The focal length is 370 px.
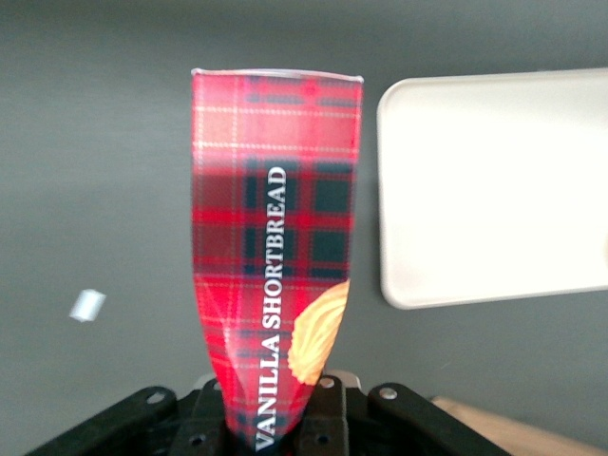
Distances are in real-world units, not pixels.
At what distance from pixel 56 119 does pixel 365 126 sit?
33.2 cm

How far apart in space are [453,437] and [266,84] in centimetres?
9.4

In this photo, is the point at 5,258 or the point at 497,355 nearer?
the point at 5,258

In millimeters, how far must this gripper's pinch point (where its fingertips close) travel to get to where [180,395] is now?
357

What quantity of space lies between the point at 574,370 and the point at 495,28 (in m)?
0.46

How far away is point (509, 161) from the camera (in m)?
0.44

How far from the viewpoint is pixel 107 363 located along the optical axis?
438 millimetres

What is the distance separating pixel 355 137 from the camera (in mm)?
81

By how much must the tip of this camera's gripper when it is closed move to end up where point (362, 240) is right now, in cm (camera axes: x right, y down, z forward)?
(7.9, -4.3, 27.8)

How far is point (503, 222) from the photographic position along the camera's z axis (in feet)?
1.49

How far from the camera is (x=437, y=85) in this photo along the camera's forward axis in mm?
417

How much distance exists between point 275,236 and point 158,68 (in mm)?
381

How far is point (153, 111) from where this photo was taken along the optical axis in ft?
1.29

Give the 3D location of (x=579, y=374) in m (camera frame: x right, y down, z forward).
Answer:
(0.377, 0.195, 0.505)

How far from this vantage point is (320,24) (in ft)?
1.29

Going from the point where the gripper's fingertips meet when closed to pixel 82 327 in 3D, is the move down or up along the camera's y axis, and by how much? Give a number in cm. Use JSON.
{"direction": "down", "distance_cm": 5.8}

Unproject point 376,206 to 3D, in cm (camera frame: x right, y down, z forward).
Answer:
(8.3, -3.1, 43.6)

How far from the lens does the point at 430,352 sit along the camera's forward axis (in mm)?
477

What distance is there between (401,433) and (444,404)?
1.485 feet

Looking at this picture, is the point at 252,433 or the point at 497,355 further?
the point at 497,355

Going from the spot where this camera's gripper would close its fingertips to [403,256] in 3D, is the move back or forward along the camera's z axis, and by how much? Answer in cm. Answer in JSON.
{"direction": "forward", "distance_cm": 28.4}

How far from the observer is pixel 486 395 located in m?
0.50

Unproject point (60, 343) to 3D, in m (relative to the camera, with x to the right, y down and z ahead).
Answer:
(-0.288, 0.129, 0.428)

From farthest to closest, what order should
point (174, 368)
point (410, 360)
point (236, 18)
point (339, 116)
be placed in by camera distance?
point (410, 360)
point (174, 368)
point (236, 18)
point (339, 116)

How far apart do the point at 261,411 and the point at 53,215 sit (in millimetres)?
420

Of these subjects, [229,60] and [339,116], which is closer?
[339,116]

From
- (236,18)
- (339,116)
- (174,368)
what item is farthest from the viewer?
(174,368)
